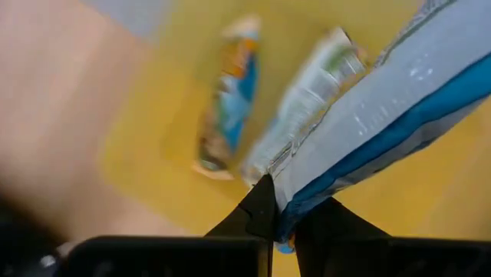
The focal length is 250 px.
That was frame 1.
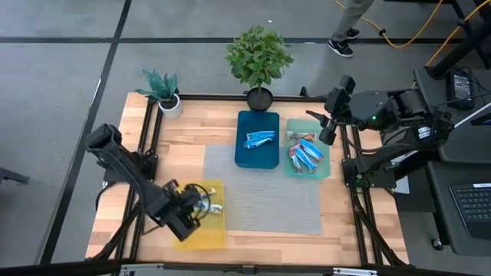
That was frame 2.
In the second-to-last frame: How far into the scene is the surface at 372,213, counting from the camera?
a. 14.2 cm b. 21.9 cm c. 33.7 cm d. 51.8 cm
b.
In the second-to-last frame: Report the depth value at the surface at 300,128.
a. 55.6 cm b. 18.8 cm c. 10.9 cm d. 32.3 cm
b.
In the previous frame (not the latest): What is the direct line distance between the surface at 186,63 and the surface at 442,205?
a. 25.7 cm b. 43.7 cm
a.
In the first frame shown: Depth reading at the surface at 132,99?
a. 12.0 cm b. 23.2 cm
b.
